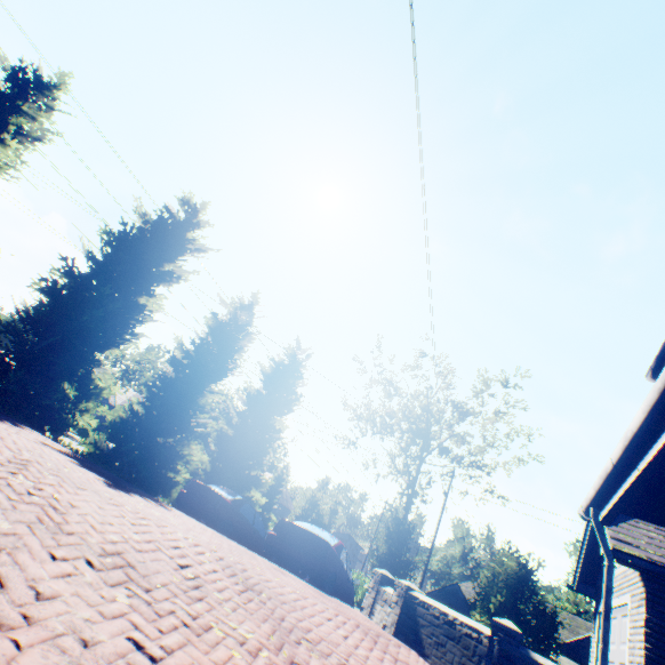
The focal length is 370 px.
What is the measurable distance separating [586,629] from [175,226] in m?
47.5

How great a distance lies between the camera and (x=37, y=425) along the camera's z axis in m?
10.5

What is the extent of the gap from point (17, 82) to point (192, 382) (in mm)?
11661

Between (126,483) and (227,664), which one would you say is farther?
(126,483)

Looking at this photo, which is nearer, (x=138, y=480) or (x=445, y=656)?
(x=445, y=656)

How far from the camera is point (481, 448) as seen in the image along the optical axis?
35136 millimetres

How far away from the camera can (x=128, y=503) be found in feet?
18.6

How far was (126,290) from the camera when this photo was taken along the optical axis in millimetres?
13731

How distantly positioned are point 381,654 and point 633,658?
19.2 feet

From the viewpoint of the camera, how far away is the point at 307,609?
5.14m

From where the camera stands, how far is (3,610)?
1.87 meters

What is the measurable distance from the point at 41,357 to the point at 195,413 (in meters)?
6.47

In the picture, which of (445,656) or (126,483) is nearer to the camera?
(445,656)

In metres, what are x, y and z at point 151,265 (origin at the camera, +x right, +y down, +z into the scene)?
(-6.73, -2.48, 13.78)

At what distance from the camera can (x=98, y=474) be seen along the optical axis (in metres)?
7.32

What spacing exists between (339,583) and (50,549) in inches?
364

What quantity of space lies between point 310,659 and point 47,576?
248 cm

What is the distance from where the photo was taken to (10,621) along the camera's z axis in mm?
1831

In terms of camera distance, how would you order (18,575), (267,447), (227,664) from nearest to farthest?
(18,575) < (227,664) < (267,447)

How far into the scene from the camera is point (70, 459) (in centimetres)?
725

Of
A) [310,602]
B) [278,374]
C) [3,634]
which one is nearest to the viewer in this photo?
[3,634]

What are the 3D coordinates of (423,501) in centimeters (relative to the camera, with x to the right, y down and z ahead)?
(901, 1671, 3599)

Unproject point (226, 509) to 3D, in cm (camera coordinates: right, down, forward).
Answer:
(-337, 564, 1176)
